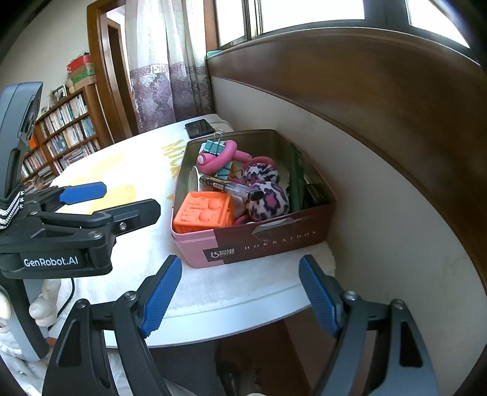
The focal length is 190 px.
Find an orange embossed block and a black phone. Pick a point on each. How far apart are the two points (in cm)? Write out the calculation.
Orange embossed block: at (201, 210), depth ≈ 19.5 cm
Black phone: at (198, 128), depth ≈ 55.1 cm
Offset across the image ≈ 27.2 cm
Depth offset = 55.1 - 19.5 = 35.6 cm
Distance = sqrt(offset across the image^2 + depth offset^2) = sqrt(27.2^2 + 35.6^2) = 44.8 cm
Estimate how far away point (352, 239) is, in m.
0.20
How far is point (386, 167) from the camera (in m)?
0.13
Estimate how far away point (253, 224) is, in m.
0.17
